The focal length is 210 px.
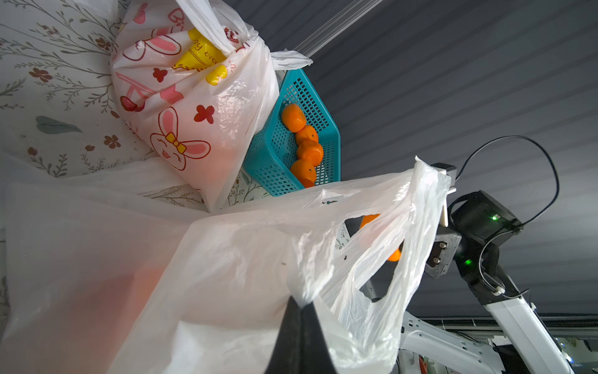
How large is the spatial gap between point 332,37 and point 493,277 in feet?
2.404

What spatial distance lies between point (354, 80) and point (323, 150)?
0.835ft

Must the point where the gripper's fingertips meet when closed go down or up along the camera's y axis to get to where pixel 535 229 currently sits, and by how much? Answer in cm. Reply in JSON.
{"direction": "down", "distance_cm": 5.8}

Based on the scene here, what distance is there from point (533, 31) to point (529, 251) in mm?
533

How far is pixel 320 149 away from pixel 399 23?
42.6cm

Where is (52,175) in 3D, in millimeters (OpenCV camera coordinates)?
(-243, -11, 206)

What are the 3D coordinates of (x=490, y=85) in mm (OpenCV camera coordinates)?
(507, -250, 552)

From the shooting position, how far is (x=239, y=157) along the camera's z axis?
0.300 metres

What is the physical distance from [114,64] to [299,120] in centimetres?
40.6

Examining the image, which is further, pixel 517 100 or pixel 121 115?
pixel 517 100

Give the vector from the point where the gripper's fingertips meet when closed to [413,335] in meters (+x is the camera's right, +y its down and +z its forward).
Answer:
(0.244, 0.244, 0.348)

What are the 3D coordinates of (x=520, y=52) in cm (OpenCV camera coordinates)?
(54.8, -31.2, 51.6)

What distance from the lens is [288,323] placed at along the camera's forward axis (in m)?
0.075

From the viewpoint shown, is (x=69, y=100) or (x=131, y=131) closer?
(x=69, y=100)

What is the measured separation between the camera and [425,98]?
24.48 inches

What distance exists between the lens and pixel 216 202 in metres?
0.316

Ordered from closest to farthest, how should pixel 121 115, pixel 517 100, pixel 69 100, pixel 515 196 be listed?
1. pixel 69 100
2. pixel 121 115
3. pixel 517 100
4. pixel 515 196

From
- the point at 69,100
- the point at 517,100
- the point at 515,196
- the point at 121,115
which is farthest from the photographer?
the point at 515,196

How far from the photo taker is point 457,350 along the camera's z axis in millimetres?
423

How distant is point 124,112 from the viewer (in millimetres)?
263

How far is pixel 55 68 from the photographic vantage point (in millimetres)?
229

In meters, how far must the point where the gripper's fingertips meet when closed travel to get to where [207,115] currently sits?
0.233

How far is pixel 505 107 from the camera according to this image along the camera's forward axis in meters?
0.547

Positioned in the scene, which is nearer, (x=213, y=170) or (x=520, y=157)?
(x=213, y=170)

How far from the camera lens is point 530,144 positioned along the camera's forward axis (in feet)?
1.765

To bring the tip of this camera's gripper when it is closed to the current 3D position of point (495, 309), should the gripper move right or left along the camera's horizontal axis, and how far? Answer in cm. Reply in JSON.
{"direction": "right", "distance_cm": 32.4}

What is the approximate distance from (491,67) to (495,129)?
0.150 meters
